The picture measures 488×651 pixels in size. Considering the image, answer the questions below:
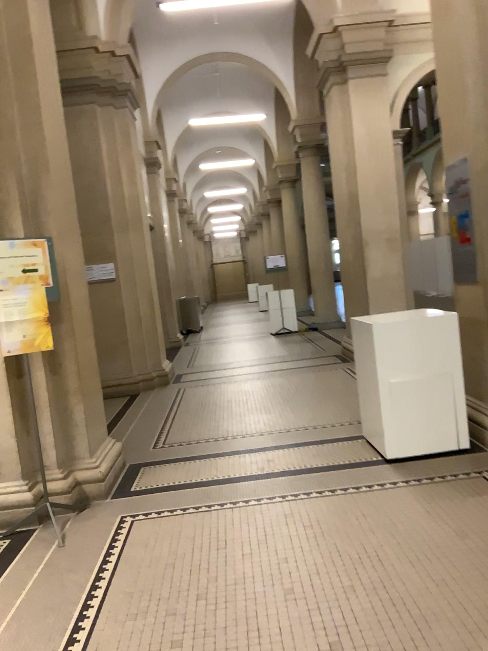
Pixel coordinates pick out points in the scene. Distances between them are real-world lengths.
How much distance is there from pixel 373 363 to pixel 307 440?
3.36ft

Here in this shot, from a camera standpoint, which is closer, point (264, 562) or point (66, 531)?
point (264, 562)

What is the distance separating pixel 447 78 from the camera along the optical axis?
3961mm

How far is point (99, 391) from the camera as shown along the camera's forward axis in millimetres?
4172

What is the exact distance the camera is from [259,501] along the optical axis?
11.3 ft

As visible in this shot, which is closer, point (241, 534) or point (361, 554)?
point (361, 554)

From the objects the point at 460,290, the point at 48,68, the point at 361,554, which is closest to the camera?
the point at 361,554

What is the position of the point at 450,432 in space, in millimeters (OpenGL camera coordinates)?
(1455, -772, -3869)

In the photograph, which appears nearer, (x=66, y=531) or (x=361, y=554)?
(x=361, y=554)

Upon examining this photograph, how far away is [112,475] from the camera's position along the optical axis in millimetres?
3920

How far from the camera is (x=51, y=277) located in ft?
12.0

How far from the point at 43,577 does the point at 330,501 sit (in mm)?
1655

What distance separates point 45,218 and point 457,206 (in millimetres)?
2939

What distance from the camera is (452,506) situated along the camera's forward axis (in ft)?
10.1

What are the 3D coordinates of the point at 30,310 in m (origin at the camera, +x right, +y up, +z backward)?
(-1.32, 0.08, -3.35)

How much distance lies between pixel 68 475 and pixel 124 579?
120 centimetres

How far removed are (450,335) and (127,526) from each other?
97.6 inches

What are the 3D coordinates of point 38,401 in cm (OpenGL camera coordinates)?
(-139, -52, -365)

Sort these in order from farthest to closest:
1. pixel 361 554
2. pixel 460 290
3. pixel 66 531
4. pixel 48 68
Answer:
1. pixel 460 290
2. pixel 48 68
3. pixel 66 531
4. pixel 361 554

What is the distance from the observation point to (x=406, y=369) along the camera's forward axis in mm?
3811

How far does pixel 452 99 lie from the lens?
12.8 ft

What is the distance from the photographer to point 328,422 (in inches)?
193

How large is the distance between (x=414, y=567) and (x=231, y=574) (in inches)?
33.7
